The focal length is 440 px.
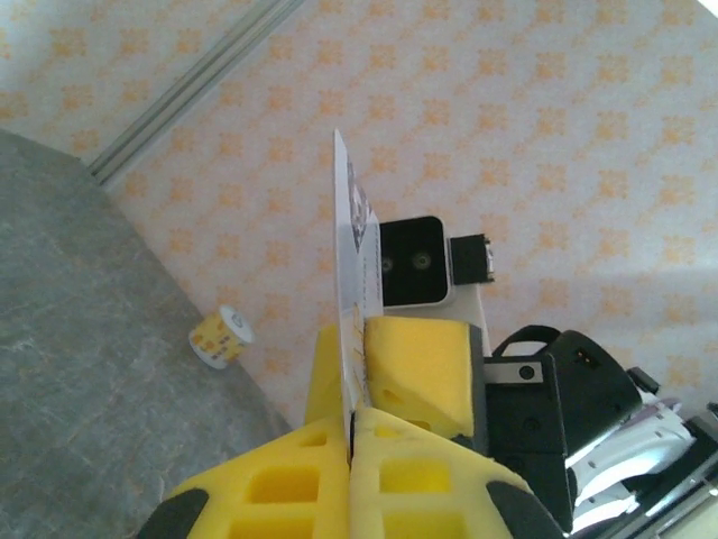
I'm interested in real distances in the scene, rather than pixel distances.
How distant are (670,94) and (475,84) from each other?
0.996 ft

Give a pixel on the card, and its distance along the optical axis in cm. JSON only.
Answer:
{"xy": [351, 258], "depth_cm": 11.1}

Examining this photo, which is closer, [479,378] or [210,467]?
[479,378]

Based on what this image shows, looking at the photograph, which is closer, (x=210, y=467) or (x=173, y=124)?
(x=210, y=467)

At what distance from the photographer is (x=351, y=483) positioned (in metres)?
0.063

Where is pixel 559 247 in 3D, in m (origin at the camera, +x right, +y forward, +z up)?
(0.332, 0.709, 0.037)

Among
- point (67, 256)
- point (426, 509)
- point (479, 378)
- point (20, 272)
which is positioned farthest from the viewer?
point (67, 256)

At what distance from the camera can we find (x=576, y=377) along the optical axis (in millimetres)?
231

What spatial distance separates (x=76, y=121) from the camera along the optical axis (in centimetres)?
71.7

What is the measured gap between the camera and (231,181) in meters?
0.799

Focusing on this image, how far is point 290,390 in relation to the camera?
2.491 ft

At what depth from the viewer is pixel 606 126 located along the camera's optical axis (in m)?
0.707

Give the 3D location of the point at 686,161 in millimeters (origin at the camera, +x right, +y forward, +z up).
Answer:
(523, 687, 172)

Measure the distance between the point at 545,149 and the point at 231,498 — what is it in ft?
2.539

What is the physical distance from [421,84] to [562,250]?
0.366 metres

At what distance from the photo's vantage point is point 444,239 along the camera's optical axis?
20.5 cm

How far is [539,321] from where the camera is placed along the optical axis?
0.707m

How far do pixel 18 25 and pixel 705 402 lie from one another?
3.573ft
